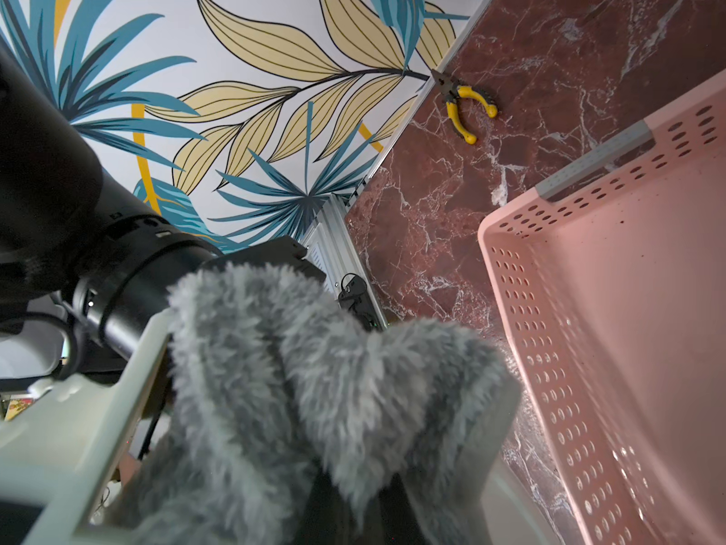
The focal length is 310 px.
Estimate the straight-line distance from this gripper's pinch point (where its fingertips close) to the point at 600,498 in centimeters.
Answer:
27.6

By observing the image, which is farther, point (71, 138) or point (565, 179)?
point (565, 179)

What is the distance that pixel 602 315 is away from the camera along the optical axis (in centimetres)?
30.2

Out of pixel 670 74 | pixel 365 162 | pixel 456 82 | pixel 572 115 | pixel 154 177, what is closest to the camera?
pixel 670 74

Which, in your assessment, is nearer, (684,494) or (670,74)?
(684,494)

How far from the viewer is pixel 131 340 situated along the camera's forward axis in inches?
4.82

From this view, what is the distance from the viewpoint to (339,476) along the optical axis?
0.211ft

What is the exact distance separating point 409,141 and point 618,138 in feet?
1.09

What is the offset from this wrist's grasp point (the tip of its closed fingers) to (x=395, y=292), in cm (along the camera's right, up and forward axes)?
(5.5, 1.9, 42.0)

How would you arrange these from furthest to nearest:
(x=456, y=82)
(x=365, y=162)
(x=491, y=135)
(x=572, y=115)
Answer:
1. (x=365, y=162)
2. (x=456, y=82)
3. (x=491, y=135)
4. (x=572, y=115)

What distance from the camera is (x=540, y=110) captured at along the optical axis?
36.8 centimetres

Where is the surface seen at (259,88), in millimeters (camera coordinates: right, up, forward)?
(-165, 273, 478)

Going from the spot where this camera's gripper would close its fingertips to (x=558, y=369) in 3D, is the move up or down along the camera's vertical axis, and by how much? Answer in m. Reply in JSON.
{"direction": "down", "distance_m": 0.039}

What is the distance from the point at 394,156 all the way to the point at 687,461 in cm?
49.0

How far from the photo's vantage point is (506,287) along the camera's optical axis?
0.31 metres

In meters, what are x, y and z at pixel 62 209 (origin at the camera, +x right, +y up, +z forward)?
(-0.107, 0.021, 0.105)

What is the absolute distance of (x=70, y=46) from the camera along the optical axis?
1.194ft

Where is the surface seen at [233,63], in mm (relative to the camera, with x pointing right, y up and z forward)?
(-190, 286, 440)

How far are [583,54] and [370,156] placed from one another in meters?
0.39

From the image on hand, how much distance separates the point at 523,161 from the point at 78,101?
0.60m

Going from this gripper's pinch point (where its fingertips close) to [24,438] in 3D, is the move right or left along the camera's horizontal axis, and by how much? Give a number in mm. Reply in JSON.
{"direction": "left", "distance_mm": 78}

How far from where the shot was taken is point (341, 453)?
0.07 metres

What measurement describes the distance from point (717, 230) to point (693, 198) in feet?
0.10

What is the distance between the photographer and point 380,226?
1.844 ft

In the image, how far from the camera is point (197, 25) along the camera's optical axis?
394 mm

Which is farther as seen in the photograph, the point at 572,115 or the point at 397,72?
the point at 397,72

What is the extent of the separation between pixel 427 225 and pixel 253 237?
16.66 inches
